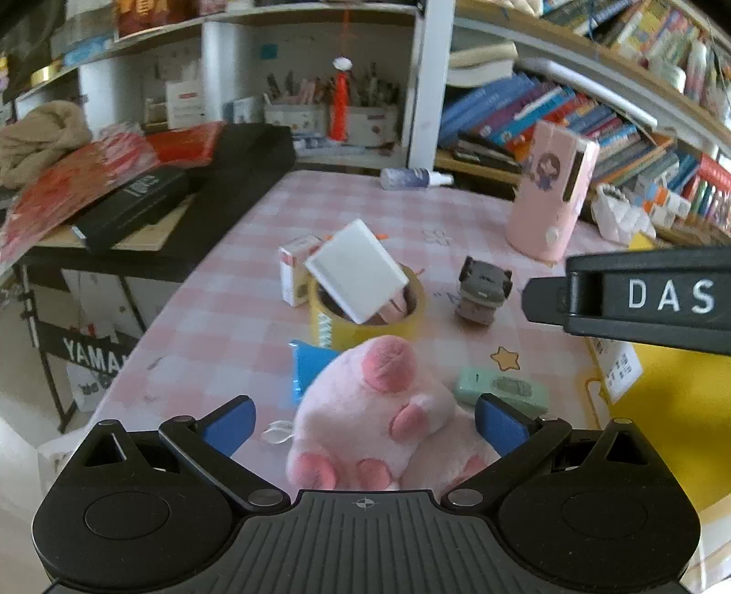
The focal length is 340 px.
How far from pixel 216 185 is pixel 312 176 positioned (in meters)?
0.18

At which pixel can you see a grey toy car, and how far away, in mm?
(482, 293), 251 mm

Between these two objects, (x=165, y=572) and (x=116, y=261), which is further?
(x=116, y=261)

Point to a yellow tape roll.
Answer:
(370,333)

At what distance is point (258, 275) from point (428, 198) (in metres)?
0.29

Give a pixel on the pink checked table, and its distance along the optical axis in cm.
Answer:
(229, 320), 26.6 cm

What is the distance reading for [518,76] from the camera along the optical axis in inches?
17.74

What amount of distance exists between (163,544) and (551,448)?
0.295 ft

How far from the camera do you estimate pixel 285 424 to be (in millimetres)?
203

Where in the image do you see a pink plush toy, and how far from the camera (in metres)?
(379,421), 0.137 metres

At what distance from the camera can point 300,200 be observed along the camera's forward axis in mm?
444

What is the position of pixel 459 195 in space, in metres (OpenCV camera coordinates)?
(0.147, -0.190, 0.507)

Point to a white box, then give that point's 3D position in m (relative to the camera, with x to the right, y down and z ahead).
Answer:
(357, 277), at (-0.006, -0.023, 0.203)

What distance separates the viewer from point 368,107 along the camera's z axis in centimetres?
59.4

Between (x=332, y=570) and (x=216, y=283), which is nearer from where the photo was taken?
(x=332, y=570)

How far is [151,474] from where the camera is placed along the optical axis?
0.06 m

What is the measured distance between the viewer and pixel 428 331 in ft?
0.90

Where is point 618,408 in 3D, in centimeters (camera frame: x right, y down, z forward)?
(19.9, 7.4, 20.9)

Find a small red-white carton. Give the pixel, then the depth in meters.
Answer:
(295, 270), 0.259 meters

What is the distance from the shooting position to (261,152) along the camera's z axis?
17.76 inches

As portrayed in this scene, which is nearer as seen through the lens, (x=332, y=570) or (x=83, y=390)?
(x=332, y=570)

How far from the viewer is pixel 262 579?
3.9 cm

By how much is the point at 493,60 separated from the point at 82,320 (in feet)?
4.38
